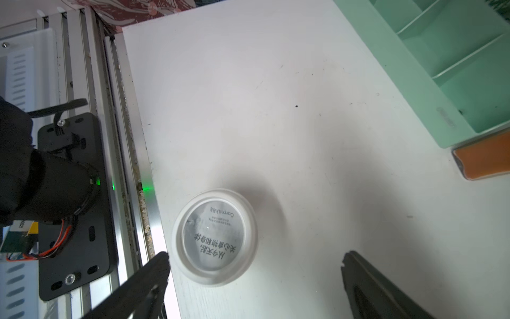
Is the yogurt jar small enough across to fit a 0.2 metres opening? Reply YES or NO. Answer: YES
How far away does the yogurt jar sit from the point where this was shot in meters? Answer: The depth is 0.140 metres.
